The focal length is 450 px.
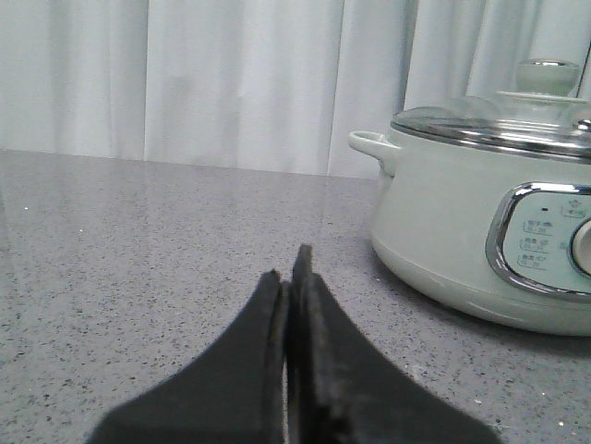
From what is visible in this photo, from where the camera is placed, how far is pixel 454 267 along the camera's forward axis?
1.062 ft

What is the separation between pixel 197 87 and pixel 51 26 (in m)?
0.24

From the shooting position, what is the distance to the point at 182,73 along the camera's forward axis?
0.73 meters

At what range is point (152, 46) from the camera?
0.72 meters

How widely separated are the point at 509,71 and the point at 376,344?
62.3cm

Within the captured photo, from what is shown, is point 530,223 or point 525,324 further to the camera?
point 525,324

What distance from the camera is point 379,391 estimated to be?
66 mm

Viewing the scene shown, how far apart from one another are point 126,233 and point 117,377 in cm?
22.5

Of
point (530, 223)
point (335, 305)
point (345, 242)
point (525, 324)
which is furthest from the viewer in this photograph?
point (345, 242)

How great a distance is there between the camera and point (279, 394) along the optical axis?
8.1 centimetres

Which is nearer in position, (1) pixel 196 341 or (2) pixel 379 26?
(1) pixel 196 341

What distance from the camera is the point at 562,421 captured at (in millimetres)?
247

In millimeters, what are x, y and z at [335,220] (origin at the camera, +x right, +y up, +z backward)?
(48, -23, -551)

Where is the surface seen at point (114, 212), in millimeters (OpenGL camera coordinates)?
(-204, -12, -513)

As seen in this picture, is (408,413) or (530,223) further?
(530,223)

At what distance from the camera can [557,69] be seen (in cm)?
35.8

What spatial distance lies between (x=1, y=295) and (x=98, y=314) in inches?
3.00

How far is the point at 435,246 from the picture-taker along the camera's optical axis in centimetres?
33.2

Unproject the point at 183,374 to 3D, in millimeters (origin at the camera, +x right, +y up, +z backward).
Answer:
(-17, -26, -70)

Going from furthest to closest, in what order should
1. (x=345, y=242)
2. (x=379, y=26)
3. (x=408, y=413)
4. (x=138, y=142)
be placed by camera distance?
(x=138, y=142) > (x=379, y=26) > (x=345, y=242) > (x=408, y=413)

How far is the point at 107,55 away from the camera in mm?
722

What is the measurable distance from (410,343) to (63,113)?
685 millimetres

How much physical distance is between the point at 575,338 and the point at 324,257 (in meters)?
0.21
